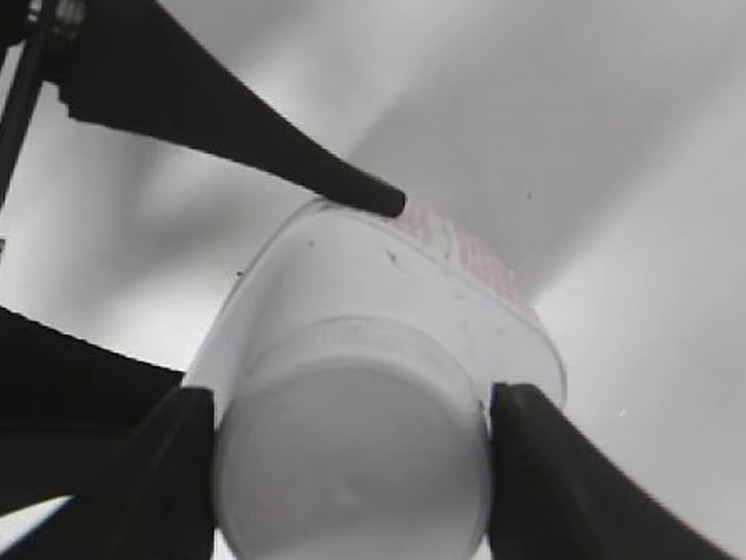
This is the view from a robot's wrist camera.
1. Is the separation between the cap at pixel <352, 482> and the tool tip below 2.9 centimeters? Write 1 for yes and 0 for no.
1
